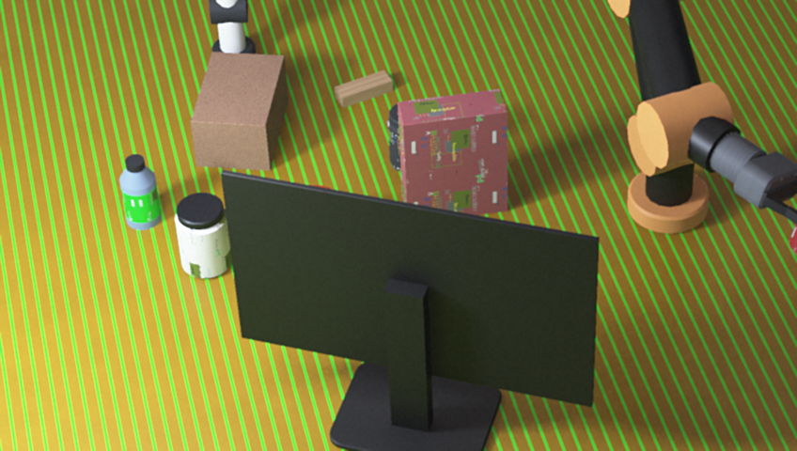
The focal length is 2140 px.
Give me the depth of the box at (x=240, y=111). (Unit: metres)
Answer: 3.44 meters
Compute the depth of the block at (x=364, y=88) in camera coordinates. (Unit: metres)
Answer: 3.58 meters
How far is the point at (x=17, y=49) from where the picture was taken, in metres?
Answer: 3.73 meters
